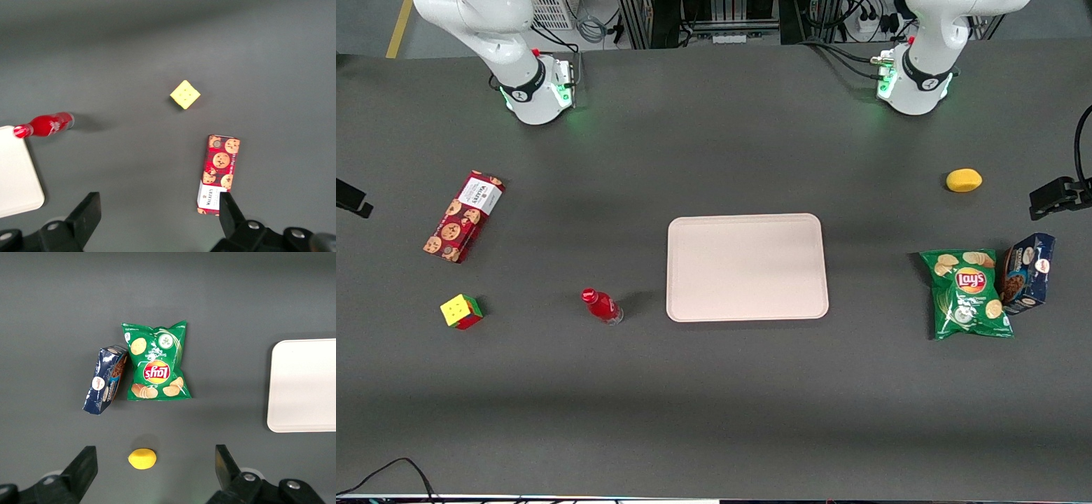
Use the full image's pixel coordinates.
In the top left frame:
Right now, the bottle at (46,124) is 42.9 cm from the gripper tips.
